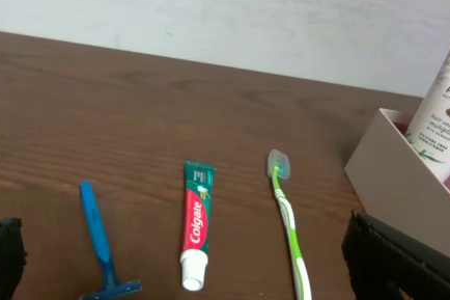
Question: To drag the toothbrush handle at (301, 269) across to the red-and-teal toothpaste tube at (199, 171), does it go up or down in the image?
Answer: up

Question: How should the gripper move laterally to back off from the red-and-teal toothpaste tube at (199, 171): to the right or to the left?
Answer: left

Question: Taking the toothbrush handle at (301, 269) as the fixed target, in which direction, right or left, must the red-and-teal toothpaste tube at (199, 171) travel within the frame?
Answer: right

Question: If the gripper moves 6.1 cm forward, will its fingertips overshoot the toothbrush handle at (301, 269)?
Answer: no

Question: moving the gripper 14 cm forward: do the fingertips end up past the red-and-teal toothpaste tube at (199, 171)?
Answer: no

